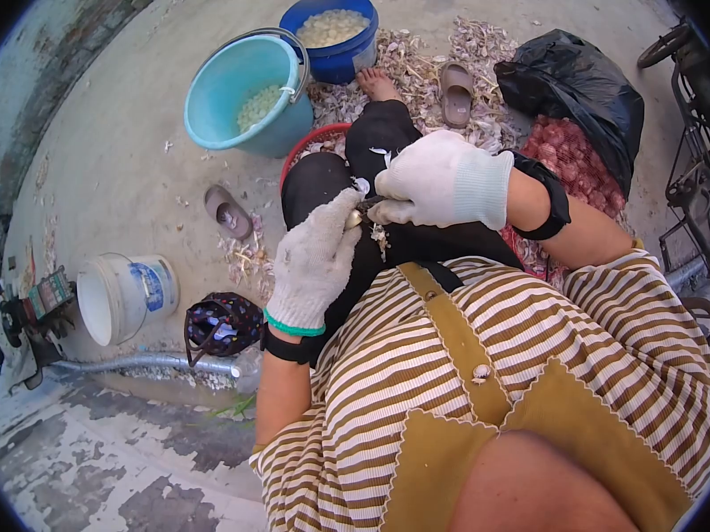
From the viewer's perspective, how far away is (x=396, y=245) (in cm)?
40.5

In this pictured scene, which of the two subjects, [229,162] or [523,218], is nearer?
[523,218]

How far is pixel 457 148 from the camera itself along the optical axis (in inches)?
7.73

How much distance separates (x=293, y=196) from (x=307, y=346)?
0.778 ft

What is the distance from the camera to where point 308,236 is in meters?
0.252

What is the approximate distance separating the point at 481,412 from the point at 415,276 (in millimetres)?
204

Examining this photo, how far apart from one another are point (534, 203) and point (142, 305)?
100.4 cm

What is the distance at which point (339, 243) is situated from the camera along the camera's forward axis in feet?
0.879

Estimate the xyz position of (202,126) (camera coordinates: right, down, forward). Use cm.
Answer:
(-40.0, -37.1, 57.1)

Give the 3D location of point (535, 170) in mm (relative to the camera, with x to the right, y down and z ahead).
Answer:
(171, -91, 205)

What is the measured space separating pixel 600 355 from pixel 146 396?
5.161 ft

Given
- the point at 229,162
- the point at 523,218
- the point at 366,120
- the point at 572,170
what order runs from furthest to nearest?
the point at 229,162 > the point at 572,170 > the point at 366,120 > the point at 523,218

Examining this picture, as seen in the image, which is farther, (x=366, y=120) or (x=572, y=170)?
(x=572, y=170)

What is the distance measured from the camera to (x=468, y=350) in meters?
0.179

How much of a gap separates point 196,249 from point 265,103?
56.4 centimetres

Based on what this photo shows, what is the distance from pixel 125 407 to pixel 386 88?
1.713m

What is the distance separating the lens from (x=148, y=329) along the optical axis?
37.14 inches

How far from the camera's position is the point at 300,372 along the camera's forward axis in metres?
0.283

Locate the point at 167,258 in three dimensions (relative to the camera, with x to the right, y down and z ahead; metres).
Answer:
(-0.743, -0.034, 0.900)

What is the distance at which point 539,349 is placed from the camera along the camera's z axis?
0.496 ft

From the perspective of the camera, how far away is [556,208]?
0.169 metres

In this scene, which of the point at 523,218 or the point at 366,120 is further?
the point at 366,120

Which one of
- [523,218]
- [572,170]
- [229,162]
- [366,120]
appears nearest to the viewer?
[523,218]
